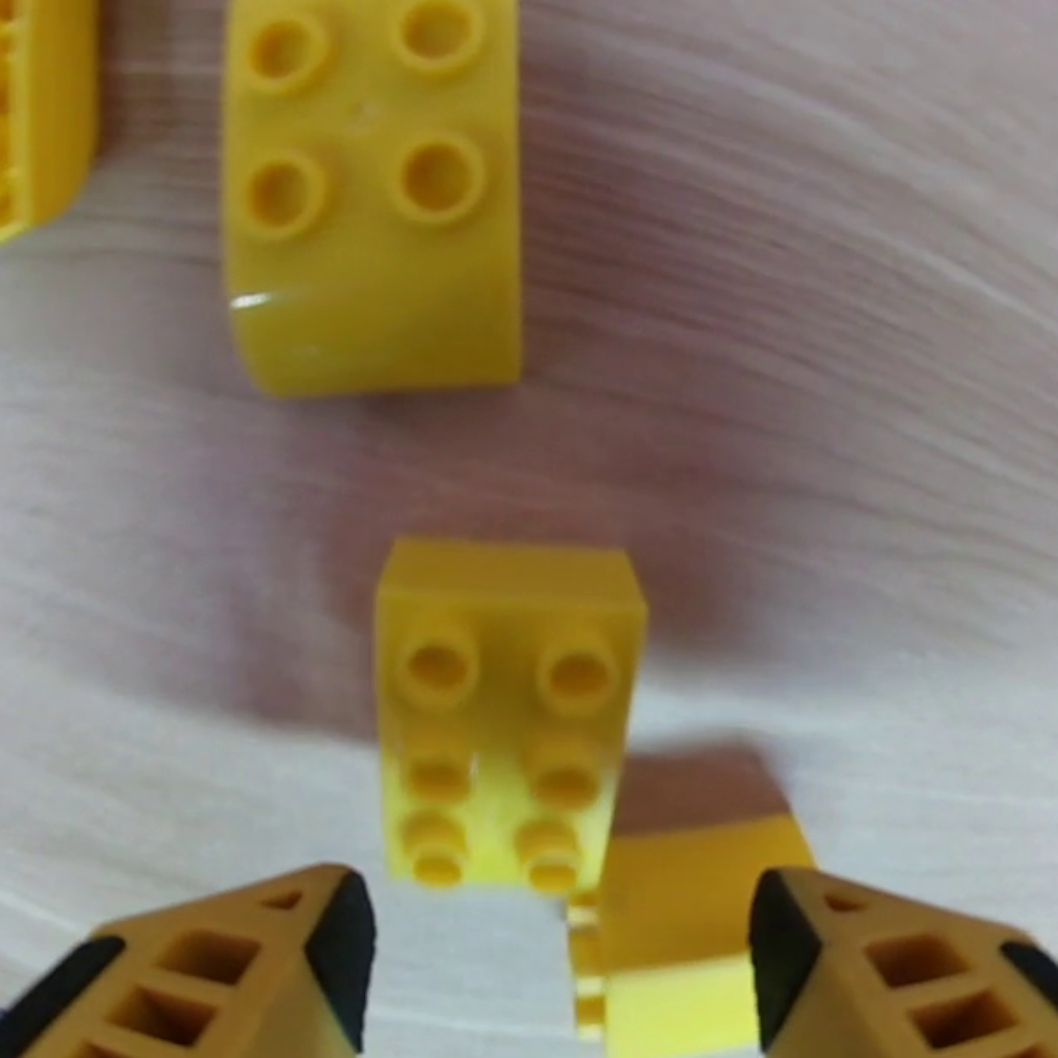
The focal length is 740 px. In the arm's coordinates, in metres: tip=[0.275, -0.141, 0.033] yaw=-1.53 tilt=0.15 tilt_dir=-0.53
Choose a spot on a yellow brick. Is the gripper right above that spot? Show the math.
Yellow brick: pixel (507, 705)
Where the gripper would land: (569, 873)
Gap right in the image ~ -0.008 m
Gap up in the image ~ 0.028 m
Image right, in the arm's axes = (cos(yaw), sin(yaw)) = (cos(-1.53), sin(-1.53)) = (0.041, -0.999)
Image up, in the arm's axes = (-sin(yaw), cos(yaw)) = (0.999, 0.041)
Move = gap right * image right + gap up * image up = -0.008 * (0.041, -0.999) + 0.028 * (0.999, 0.041) = (0.028, 0.009) m
New position = tip + move = (0.275, -0.141) + (0.028, 0.009) = (0.303, -0.132) m
Distance to move = sqrt(0.028**2 + 0.009**2) = 0.029 m
Lined up (within 0.02 m)? 0.029 >= 0.02, so no
